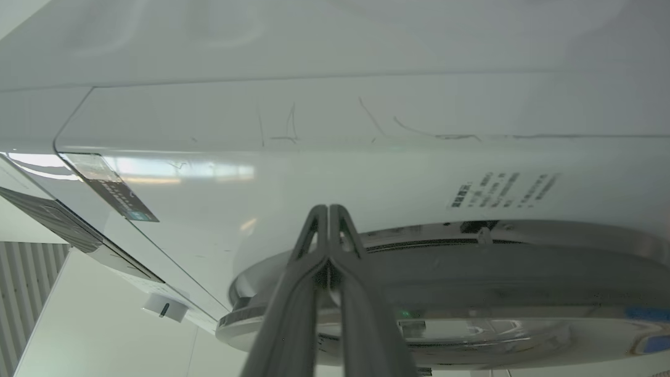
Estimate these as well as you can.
camera to the door near x=487, y=285 distance pls -> The camera is 16cm from the door near x=487, y=285.
depth of pixel x=193, y=200 -> 17cm.
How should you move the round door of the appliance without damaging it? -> Hold its rim and swing it gently on its hinge.
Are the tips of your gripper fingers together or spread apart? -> The tips of my gripper fingers are together.
Camera-to-pixel x=657, y=147 range? -> Close to 14cm.
What's the distance to pixel x=250, y=109 from the camera position? -> About 16cm.
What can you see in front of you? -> A white washing machine with a round door, a label with printed text, a knob and gripper fingers.
